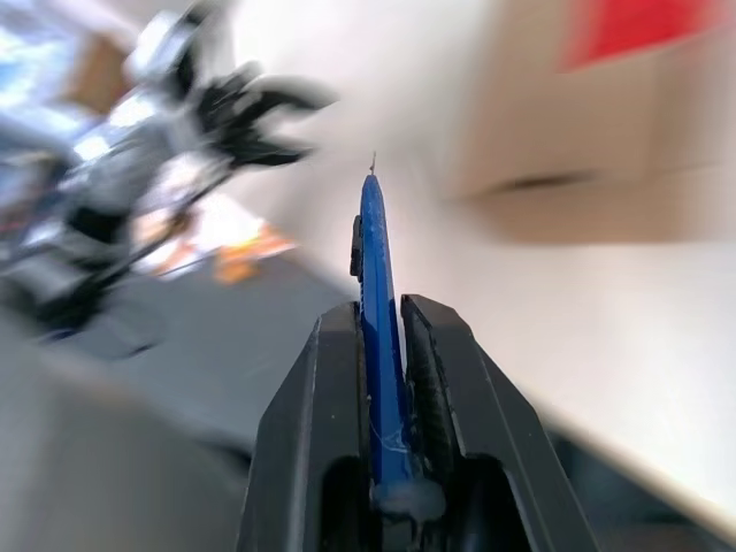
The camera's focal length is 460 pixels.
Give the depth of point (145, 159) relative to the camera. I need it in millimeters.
358 millimeters

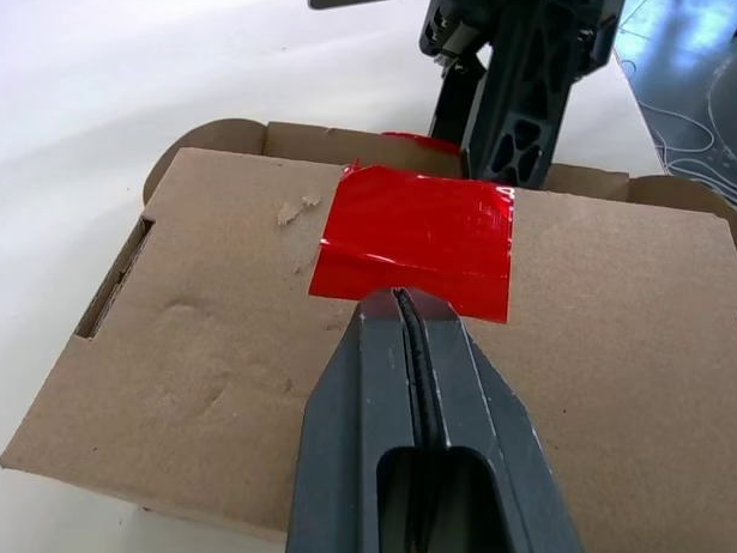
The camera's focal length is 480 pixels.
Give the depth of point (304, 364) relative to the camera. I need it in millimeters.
98 millimeters

